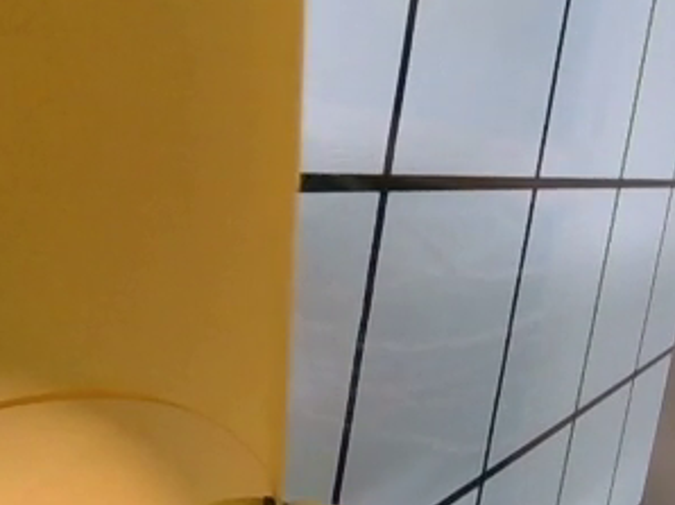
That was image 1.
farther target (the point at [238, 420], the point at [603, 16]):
the point at [603, 16]
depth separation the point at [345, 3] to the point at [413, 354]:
63mm
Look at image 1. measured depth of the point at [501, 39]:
246mm
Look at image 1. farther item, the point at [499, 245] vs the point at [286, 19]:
the point at [499, 245]
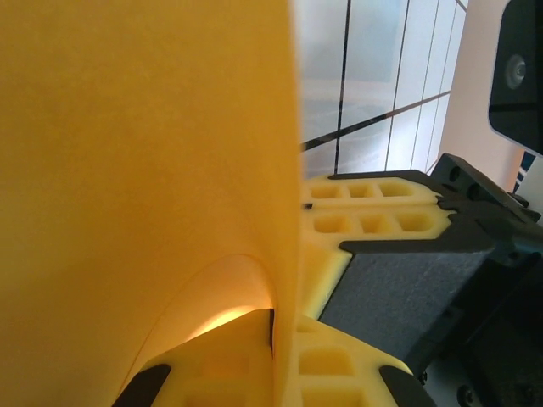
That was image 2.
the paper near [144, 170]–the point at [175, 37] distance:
32mm
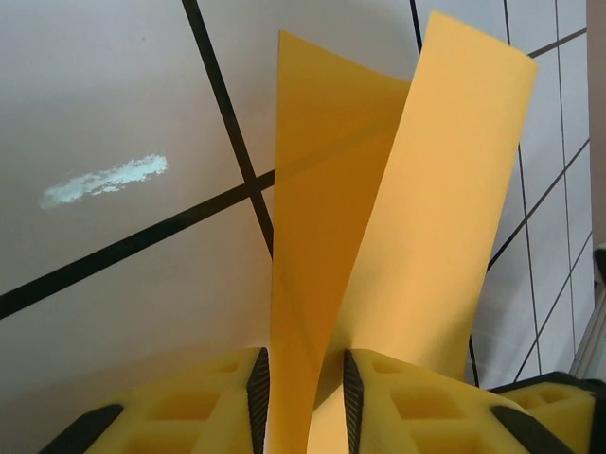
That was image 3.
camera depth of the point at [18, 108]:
67mm
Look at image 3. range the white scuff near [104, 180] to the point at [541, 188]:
292mm
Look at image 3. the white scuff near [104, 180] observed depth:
77mm
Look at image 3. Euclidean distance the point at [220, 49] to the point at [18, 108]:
46mm
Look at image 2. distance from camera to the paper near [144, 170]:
79mm
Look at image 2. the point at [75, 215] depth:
68mm
